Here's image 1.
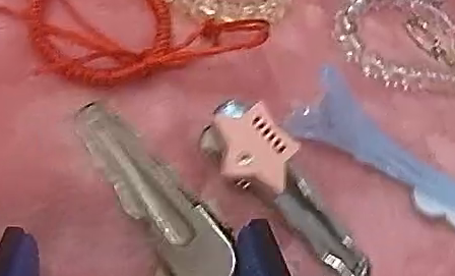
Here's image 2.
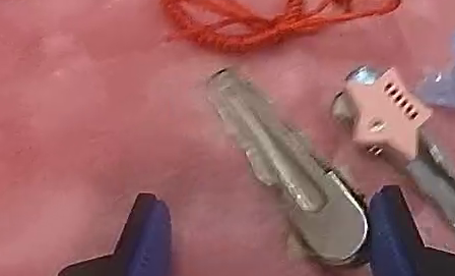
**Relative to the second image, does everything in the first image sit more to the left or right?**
left

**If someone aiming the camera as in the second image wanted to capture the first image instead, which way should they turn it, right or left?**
right

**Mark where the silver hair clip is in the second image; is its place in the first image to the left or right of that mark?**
left

